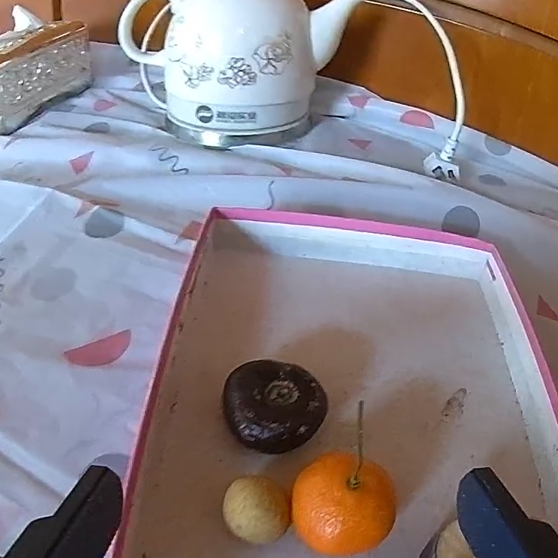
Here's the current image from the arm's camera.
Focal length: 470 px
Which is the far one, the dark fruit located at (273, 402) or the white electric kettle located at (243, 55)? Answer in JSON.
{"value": "white electric kettle"}

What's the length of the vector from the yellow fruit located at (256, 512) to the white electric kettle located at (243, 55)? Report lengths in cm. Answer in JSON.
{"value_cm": 36.0}

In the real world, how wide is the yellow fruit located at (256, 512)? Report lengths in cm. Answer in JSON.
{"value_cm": 2.5}

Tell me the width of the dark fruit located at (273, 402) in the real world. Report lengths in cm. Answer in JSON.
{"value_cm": 4.5}

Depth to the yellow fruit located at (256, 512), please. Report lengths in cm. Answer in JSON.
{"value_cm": 16.3}

